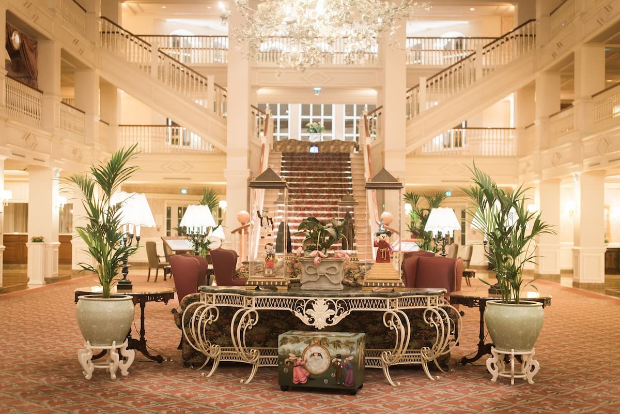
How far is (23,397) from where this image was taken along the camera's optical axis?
455 centimetres

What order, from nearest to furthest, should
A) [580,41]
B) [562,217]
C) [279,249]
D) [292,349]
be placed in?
[292,349] → [279,249] → [580,41] → [562,217]

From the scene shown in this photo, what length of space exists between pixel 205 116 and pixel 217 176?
2185mm

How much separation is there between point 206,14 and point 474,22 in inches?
348

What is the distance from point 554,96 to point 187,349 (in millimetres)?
12618

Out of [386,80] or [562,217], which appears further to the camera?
[562,217]

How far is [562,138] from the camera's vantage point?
14.5 meters

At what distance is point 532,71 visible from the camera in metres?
15.5

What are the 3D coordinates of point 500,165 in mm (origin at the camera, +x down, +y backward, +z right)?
(-1080, -16828, 5021)

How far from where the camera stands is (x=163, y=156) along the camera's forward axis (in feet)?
55.3

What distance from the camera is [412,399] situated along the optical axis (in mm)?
4629

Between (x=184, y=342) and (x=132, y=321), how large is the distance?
554mm

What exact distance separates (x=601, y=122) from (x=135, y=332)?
10103 mm

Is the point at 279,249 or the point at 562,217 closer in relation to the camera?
the point at 279,249

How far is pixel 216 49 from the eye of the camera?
19.0 m

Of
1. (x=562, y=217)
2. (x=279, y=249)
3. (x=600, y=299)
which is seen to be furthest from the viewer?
(x=562, y=217)

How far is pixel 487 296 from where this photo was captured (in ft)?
18.4

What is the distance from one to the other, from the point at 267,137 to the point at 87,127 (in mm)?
4426

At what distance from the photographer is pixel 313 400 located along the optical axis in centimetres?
466

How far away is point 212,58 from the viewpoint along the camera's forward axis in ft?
62.6

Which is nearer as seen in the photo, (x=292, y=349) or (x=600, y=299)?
(x=292, y=349)

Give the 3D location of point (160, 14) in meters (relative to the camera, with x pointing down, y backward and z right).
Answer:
(-6.31, -20.98, -4.91)

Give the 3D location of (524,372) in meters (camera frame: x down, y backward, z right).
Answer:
(1.33, -5.17, 1.73)
